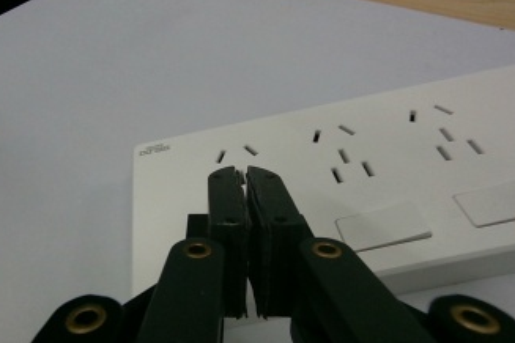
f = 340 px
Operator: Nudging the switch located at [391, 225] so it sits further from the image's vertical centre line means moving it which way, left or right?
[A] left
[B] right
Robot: [B]
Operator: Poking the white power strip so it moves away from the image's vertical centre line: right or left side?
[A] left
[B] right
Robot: [A]
